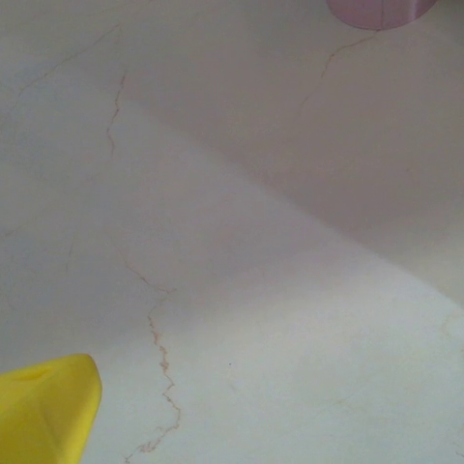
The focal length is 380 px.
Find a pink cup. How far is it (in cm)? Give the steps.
Location: (376, 14)
Edges: (334, 14), (421, 14)
Span in the image = 421 − 334 = 87 px
True span ≈ 7.5 cm
Distance from the camera = focal length × true span ÷ span in the image = 380 × 7.5 ÷ 87 = 32.8 cm
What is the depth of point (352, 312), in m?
0.269
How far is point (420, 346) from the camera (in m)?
0.253
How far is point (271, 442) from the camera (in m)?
0.256
